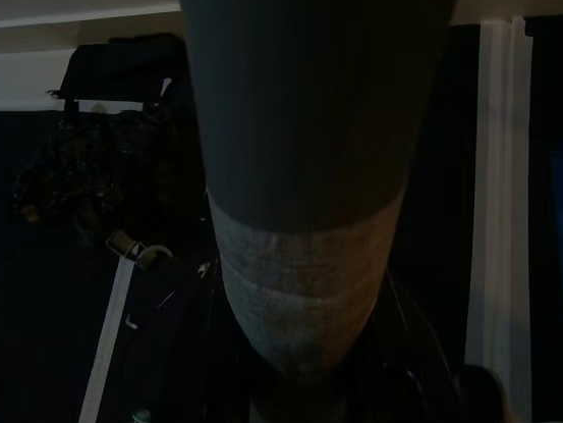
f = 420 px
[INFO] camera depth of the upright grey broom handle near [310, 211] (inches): 2
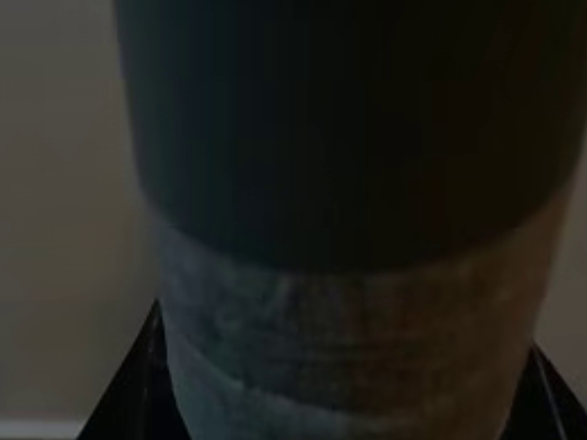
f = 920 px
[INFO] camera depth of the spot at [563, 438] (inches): 3
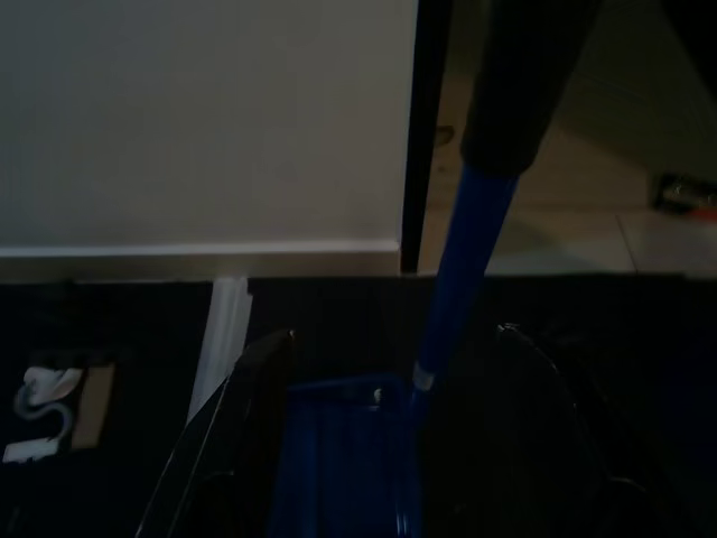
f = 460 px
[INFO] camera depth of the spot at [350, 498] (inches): 24
